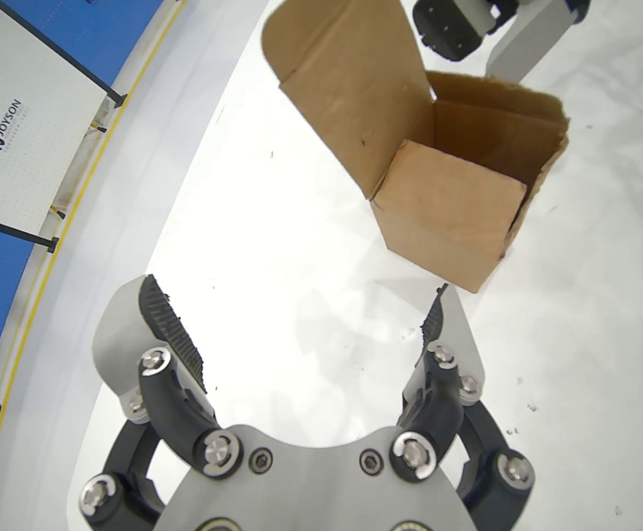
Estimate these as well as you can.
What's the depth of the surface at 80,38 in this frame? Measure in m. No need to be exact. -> 1.91 m
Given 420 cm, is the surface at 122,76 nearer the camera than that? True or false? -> true
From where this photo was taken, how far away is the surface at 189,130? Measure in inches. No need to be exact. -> 65 in
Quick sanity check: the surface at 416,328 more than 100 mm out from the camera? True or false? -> true
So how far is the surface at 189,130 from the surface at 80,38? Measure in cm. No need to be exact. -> 151 cm
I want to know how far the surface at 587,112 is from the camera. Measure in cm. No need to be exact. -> 21 cm
